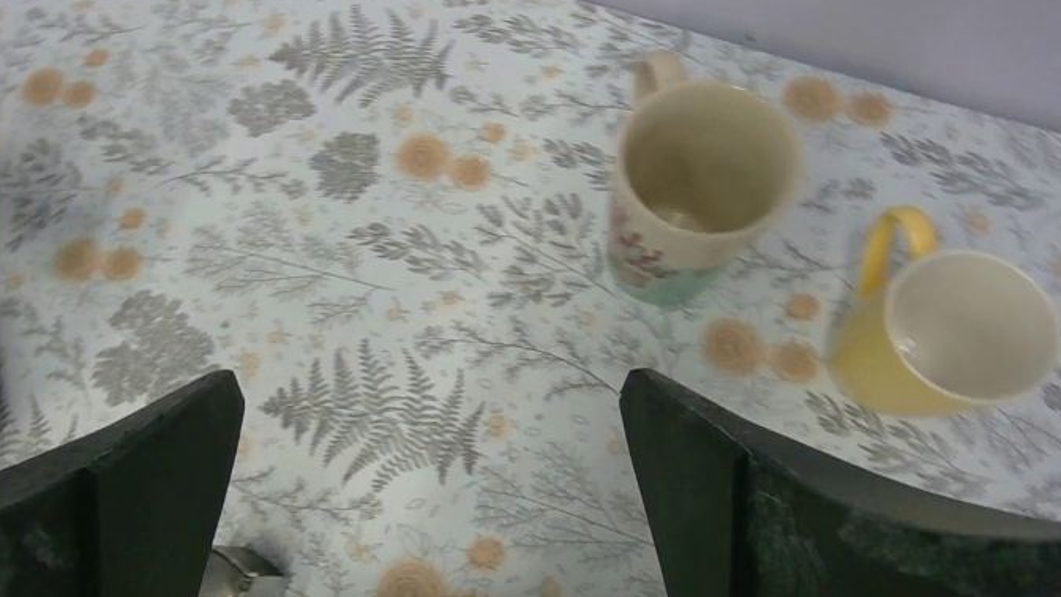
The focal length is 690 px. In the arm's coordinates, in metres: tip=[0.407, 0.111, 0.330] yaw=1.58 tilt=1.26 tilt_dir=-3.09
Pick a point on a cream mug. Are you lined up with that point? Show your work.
Cream mug: pixel (946, 343)
Going straight down, the gripper lands at: (498, 508)
Gap right in the image ≈ 0.275 m
Gap up in the image ≈ 0.088 m
Image right, in the arm's axes = (cos(yaw), sin(yaw)) = (cos(1.58), sin(1.58)) = (-0.009, 1.000)
Image up, in the arm's axes = (-sin(yaw), cos(yaw)) = (-1.000, -0.009)
Move = gap right × image right + gap up × image up = 0.275 × (-0.009, 1.000) + 0.088 × (-1.000, -0.009) = (-0.090, 0.274) m
Goal = tip + move = (0.407, 0.111) + (-0.090, 0.274) = (0.317, 0.385) m
Distance to move = √((-0.090)² + 0.274²) = 0.288 m
Lined up (within 0.02 m)? 0.288 ≥ 0.02, so no
